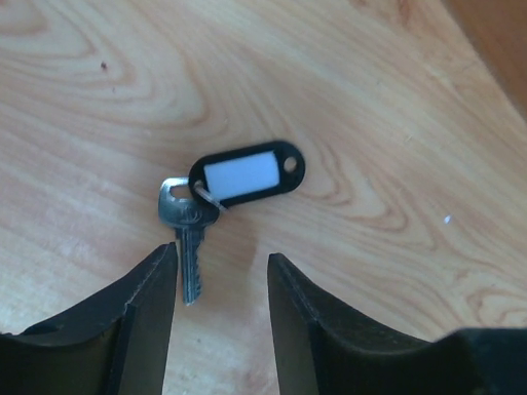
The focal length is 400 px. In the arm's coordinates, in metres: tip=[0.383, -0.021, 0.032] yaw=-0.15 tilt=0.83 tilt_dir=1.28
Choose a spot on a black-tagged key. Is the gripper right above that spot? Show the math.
Black-tagged key: at (228, 179)
Where the gripper would land: (214, 252)
Offset right in the picture ≈ 0.004 m
Offset up in the picture ≈ 0.031 m
Picture right, in the arm's axes = (cos(yaw), sin(yaw)) = (cos(-0.15), sin(-0.15)) = (0.989, -0.149)
Picture up, in the arm's axes = (-sin(yaw), cos(yaw)) = (0.149, 0.989)
Move = offset right × picture right + offset up × picture up = 0.004 × (0.989, -0.149) + 0.031 × (0.149, 0.989) = (0.009, 0.030) m
New position = tip + move = (0.383, -0.021) + (0.009, 0.030) = (0.392, 0.009) m
Length of the move = √(0.009² + 0.030²) = 0.031 m
Lined up (within 0.02 m)? 0.031 ≥ 0.02, so no
